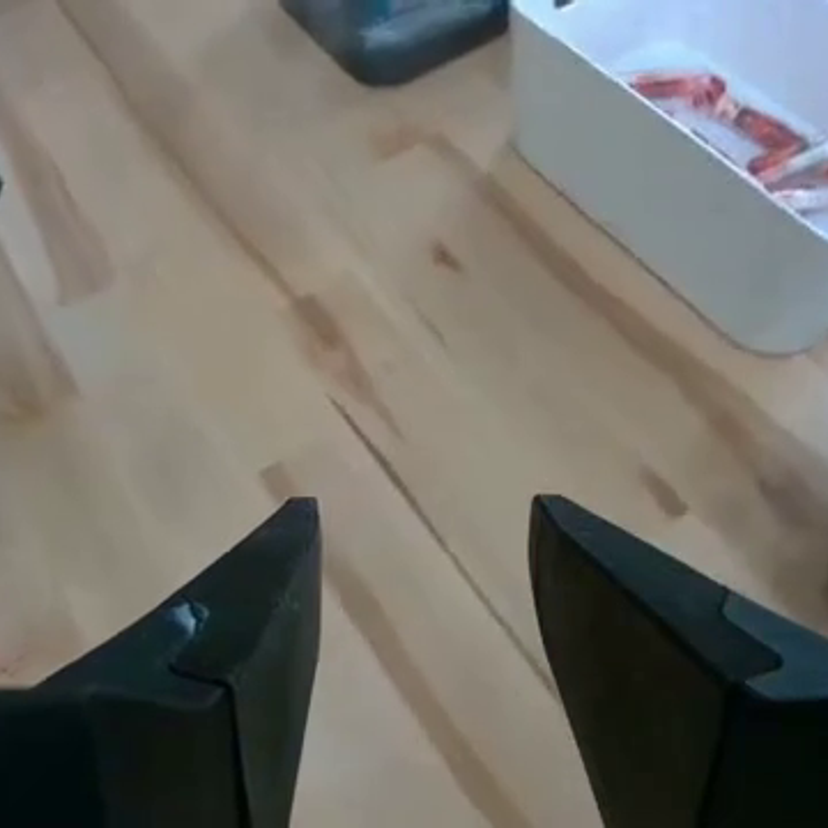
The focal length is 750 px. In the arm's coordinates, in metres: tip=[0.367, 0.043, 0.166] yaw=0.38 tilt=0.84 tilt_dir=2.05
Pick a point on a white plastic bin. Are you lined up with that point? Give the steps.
White plastic bin: at (773, 272)
Where the gripper would land if lowered straight down: (459, 690)
Offset right in the picture ≈ 0.122 m
Offset up in the picture ≈ 0.136 m
Picture right, in the arm's axes = (cos(yaw), sin(yaw)) = (cos(0.38), sin(0.38)) = (0.929, 0.371)
Picture up, in the arm's axes = (-sin(yaw), cos(yaw)) = (-0.371, 0.929)
Move = offset right × picture right + offset up × picture up = 0.122 × (0.929, 0.371) + 0.136 × (-0.371, 0.929) = (0.063, 0.172) m
New position = tip + move = (0.367, 0.043) + (0.063, 0.172) = (0.430, 0.215) m
Distance to move = √(0.063² + 0.172²) = 0.183 m
Lined up (within 0.02 m)? 0.183 ≥ 0.02, so no
